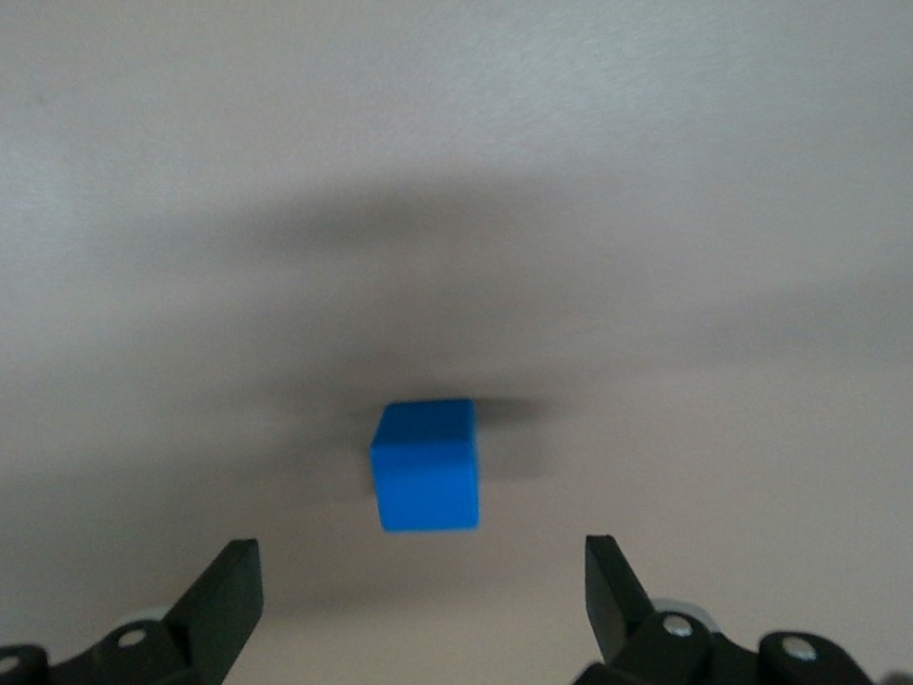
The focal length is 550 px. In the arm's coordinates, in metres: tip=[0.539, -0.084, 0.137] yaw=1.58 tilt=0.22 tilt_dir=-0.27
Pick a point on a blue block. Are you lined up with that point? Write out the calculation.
Blue block: at (422, 448)
Going straight down, the gripper lands at: (453, 369)
Offset right in the picture ≈ -0.012 m
Offset up in the picture ≈ -0.023 m
Picture right, in the arm's axes = (cos(yaw), sin(yaw)) = (cos(1.58), sin(1.58)) = (-0.009, 1.000)
Picture up, in the arm's axes = (-sin(yaw), cos(yaw)) = (-1.000, -0.009)
Move = offset right × picture right + offset up × picture up = -0.012 × (-0.009, 1.000) + (-0.023) × (-1.000, -0.009) = (0.023, -0.012) m
Goal = tip + move = (0.539, -0.084) + (0.023, -0.012) = (0.562, -0.096) m
Distance to move = √(0.023² + (-0.012)²) = 0.026 m
Lined up (within 0.02 m)? 0.026 ≥ 0.02, so no
